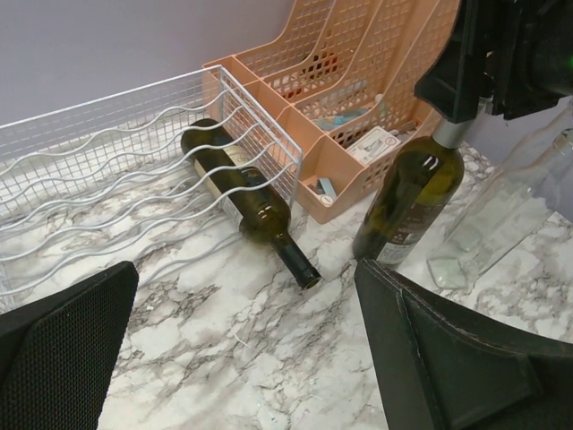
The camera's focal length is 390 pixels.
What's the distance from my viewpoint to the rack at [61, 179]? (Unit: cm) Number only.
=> 56.6
